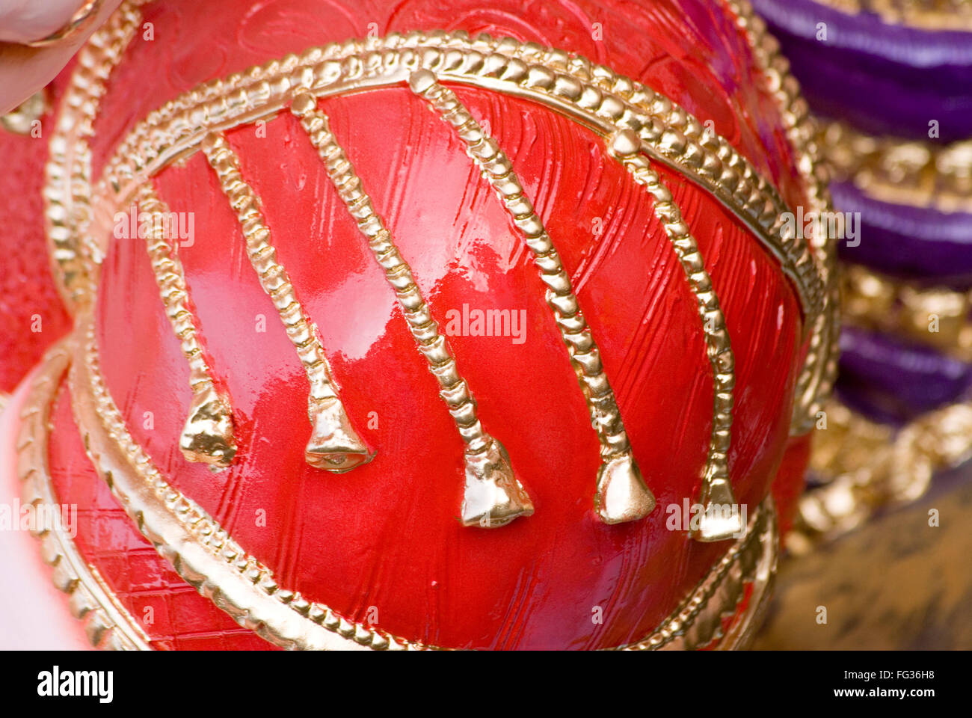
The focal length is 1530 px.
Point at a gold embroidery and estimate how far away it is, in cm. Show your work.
Pixel: (561, 304)
Edges: (425, 70), (642, 517)
Apparent size = √((642 - 425)² + (517 - 70)²) = 497 px
Real size ≈ 12.0 cm
Depth = focal length × real size / apparent size = 1530 × 12.0 / 497 = 36.9 cm
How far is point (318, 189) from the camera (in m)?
0.37
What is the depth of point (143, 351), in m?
0.38
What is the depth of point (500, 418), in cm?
36.9
